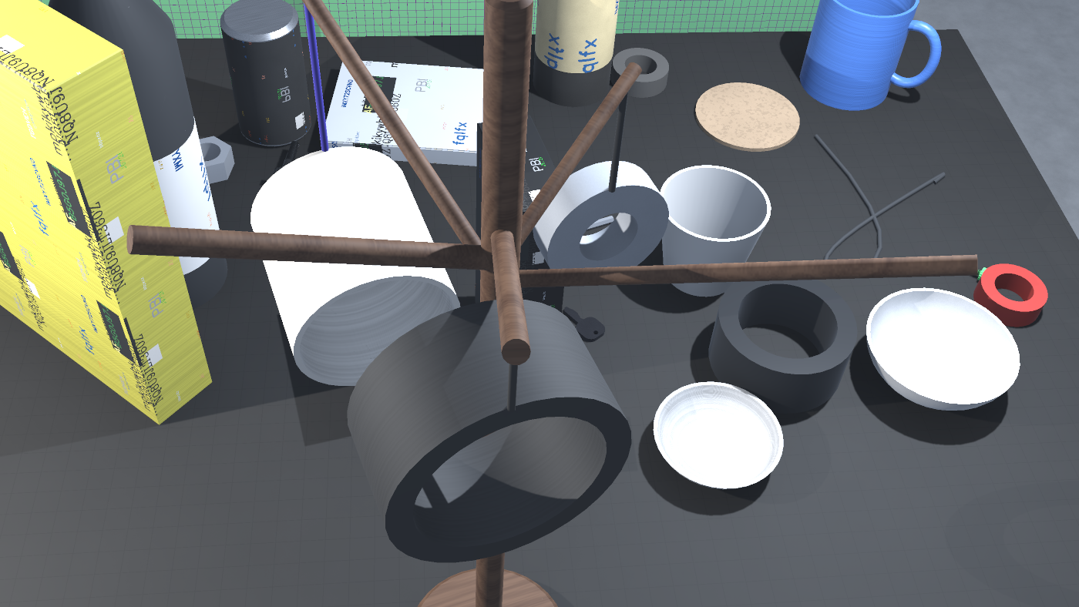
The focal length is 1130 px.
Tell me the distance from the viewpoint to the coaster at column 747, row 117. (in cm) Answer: 110 cm.
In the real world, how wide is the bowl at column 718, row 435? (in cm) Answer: 9 cm.
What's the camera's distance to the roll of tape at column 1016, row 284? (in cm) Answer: 96 cm.
